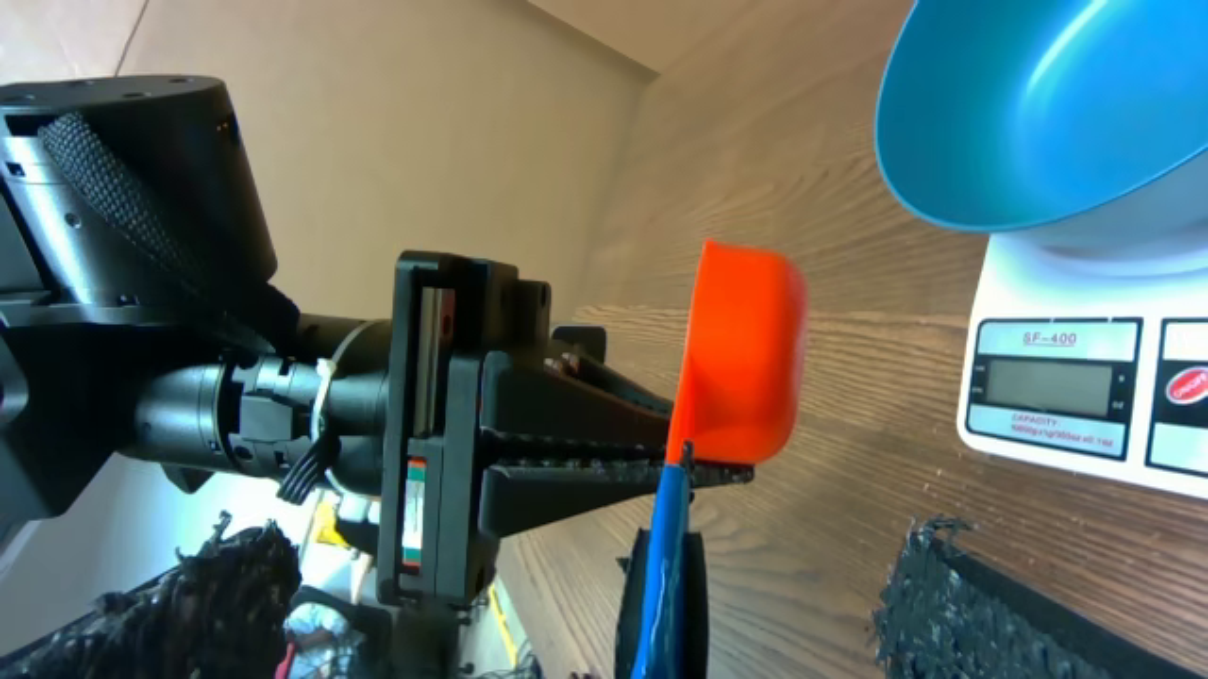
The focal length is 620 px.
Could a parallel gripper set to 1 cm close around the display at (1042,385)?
no
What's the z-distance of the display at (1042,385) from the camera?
around 26.4 cm
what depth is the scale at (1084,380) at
around 24.9 cm
